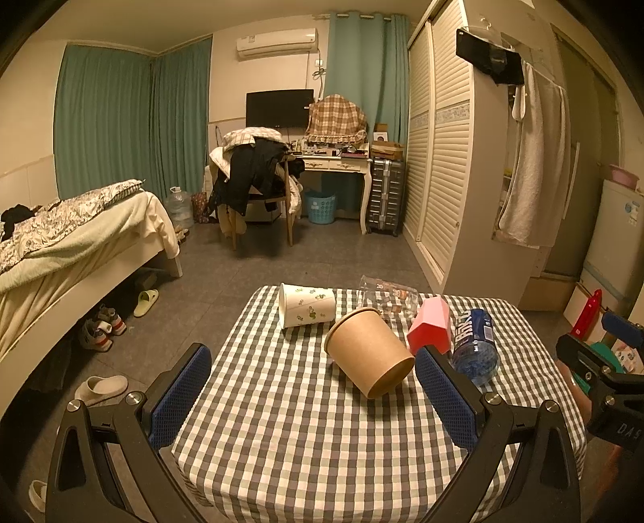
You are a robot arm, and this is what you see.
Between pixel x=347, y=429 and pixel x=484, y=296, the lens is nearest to pixel x=347, y=429.
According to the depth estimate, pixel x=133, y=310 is one hundred seventeen centimetres from the camera.
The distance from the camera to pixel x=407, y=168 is two hundred twenty centimetres.
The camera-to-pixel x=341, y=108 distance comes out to two hundred six centimetres.
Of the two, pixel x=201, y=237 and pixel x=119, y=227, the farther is pixel x=201, y=237.
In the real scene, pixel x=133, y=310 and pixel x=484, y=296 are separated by two hundred five centimetres, point to point.
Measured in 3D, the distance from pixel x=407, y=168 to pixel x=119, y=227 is two hundred forty-three centimetres.
